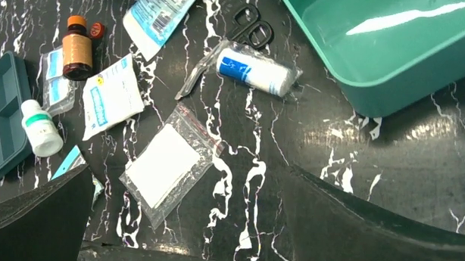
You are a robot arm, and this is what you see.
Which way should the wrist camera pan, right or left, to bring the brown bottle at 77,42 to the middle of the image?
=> left
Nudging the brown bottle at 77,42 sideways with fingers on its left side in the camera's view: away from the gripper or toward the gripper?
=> toward the gripper
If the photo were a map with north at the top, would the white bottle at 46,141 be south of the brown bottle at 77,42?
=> yes
